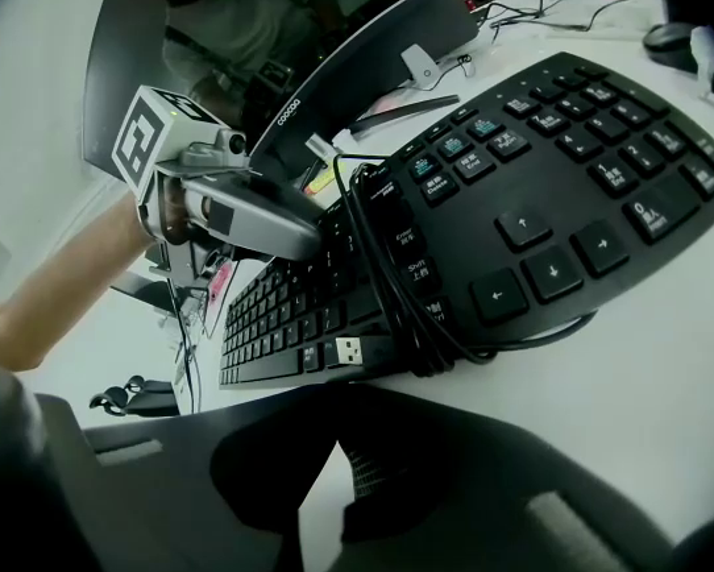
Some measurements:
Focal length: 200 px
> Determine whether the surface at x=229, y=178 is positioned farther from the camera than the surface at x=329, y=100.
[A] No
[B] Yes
[A]
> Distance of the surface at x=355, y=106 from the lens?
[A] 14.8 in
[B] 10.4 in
[B]
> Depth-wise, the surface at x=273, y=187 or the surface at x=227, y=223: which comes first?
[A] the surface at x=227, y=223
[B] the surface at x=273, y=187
[A]
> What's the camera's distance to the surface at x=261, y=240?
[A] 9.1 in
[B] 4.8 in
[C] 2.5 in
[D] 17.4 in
[B]
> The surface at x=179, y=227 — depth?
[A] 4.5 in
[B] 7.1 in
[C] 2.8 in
[A]
